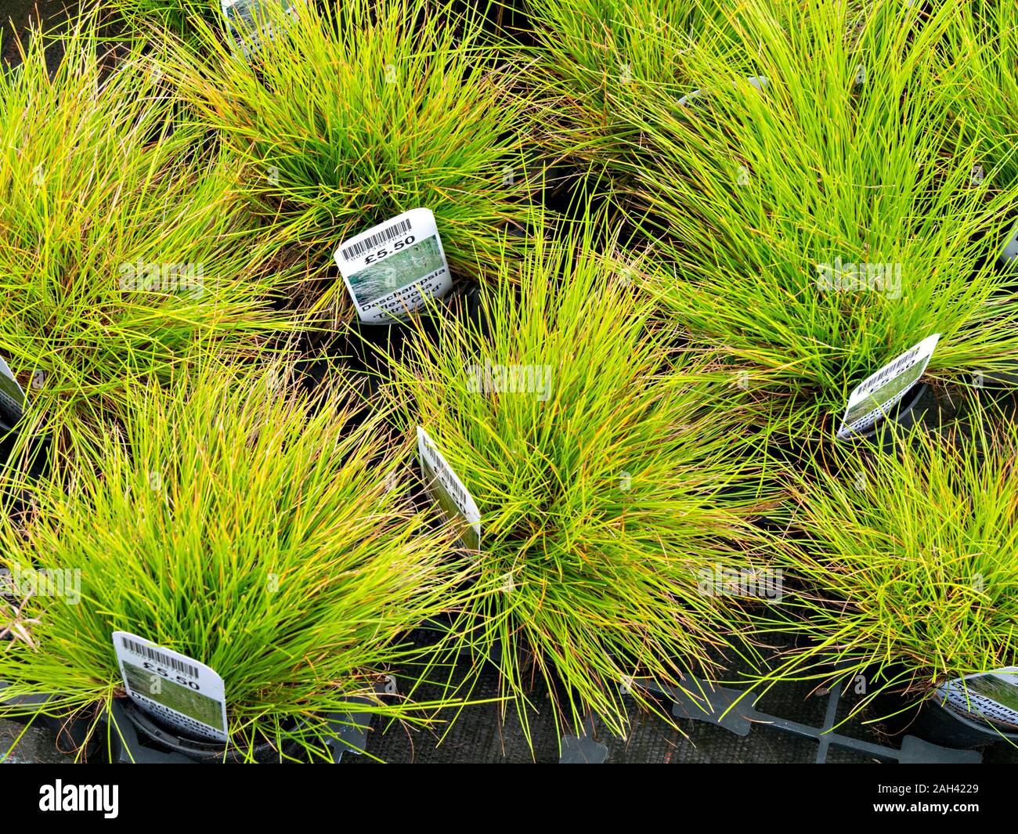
Question: how big is the black plastic pot at [186, 749] lengthwise
Reply in plain English.
Answer: The physical length of the black plastic pot at [186, 749] comes to roughly 12.9 cm.

Question: Please give distance of the plant label tag at [449, 492] from the chartreuse grass clump at [589, 481]. Reply in plain English.
Answer: The vector from the plant label tag at [449, 492] to the chartreuse grass clump at [589, 481] has a length of 7.4 cm.

